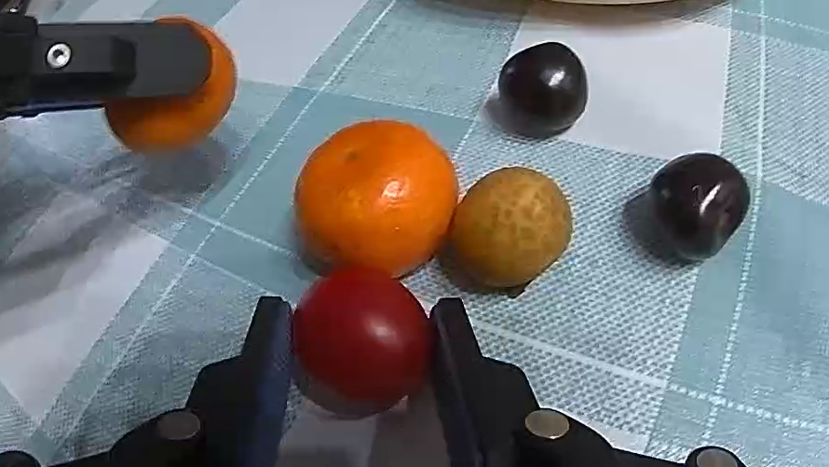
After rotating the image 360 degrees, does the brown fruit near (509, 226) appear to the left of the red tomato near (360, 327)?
no
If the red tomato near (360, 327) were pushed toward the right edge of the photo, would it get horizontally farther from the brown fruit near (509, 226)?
no
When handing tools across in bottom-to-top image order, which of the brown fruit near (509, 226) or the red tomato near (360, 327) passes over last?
the brown fruit
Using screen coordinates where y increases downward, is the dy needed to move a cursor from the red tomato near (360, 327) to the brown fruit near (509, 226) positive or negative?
negative
